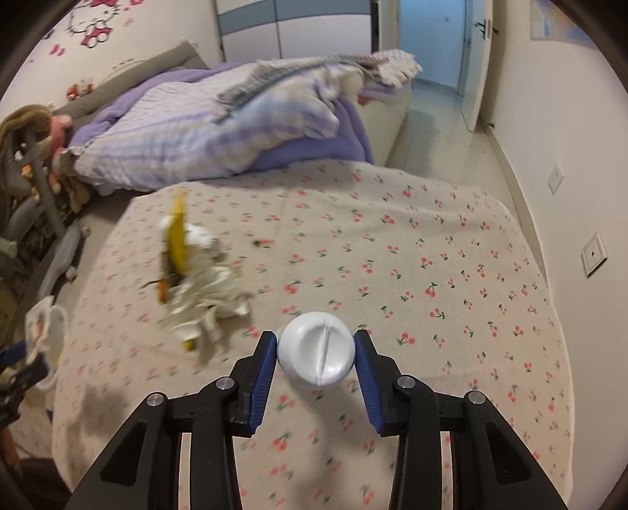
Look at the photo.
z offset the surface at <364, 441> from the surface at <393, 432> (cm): 10.6
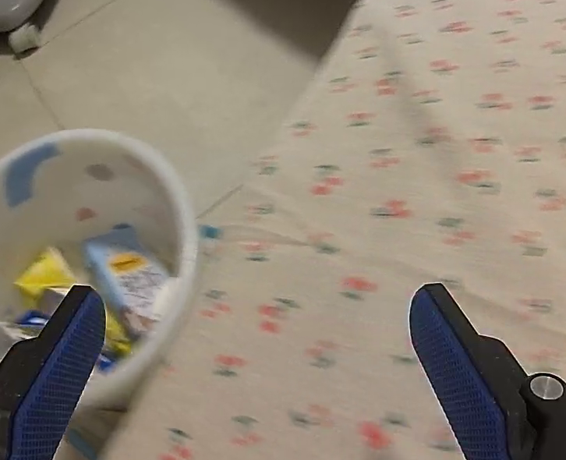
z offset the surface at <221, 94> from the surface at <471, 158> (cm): 48.7
